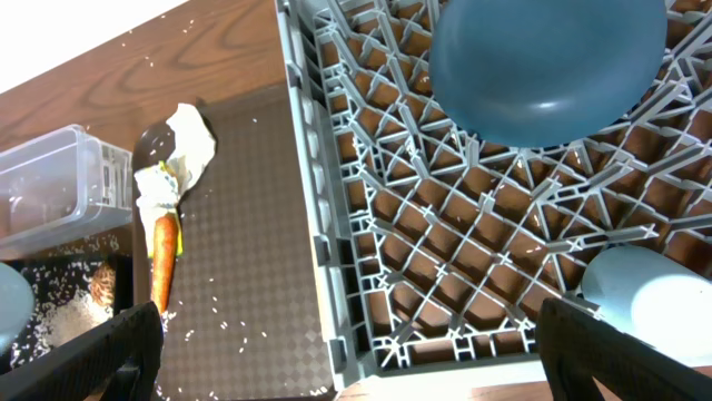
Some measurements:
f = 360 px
Where is the large blue bowl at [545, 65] relative to my fingertips, in my own frame? Report lengths in centimetres. Roughly is fine. To bring the fingertips to the large blue bowl, the gripper must move 16 cm to the right, 5 cm up and 24 cm forward.
